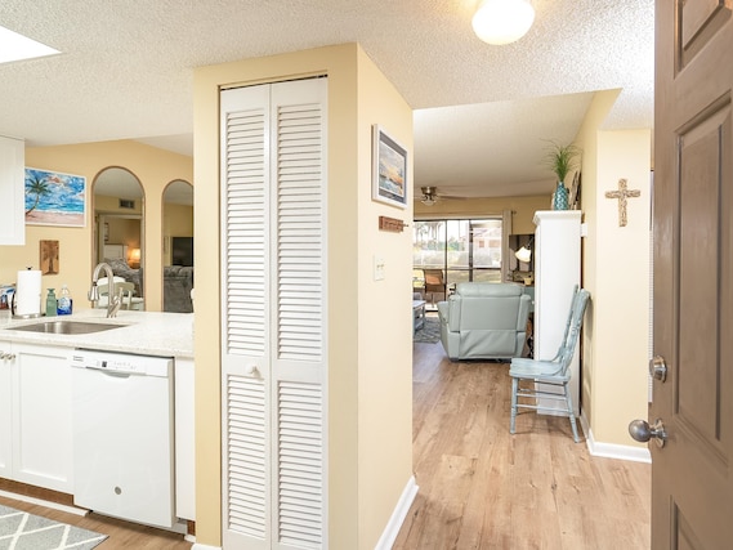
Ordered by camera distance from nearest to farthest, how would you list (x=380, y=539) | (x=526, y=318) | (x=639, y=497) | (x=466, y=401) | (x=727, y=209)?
(x=727, y=209), (x=380, y=539), (x=639, y=497), (x=466, y=401), (x=526, y=318)

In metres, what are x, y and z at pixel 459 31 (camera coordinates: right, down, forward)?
(0.33, -0.86, 1.66)

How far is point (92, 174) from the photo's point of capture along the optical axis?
13.0 ft

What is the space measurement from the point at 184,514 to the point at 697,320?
7.37 ft

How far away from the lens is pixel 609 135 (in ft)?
10.00

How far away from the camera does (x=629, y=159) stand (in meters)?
3.01

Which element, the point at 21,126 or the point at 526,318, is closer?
the point at 21,126

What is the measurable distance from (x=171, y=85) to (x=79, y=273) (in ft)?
7.80

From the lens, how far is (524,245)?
9.06 metres

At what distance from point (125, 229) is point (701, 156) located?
443 cm

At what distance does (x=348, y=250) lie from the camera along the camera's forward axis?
70.2 inches

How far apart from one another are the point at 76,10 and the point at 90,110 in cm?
121

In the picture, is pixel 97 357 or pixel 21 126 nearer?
pixel 97 357

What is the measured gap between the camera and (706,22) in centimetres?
87

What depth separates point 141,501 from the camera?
7.40ft

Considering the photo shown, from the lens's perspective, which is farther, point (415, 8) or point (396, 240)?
point (396, 240)

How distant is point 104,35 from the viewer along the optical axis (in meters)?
1.73

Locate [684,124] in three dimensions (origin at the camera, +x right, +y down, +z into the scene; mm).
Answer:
(661, -313, 973)

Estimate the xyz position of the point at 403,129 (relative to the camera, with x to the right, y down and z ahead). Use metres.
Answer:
(0.19, -0.74, 2.38)

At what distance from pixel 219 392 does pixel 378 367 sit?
693 millimetres

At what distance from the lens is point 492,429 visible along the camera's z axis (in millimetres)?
3603

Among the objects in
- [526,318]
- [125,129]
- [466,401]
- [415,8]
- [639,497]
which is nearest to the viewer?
[415,8]

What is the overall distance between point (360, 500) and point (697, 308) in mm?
1375
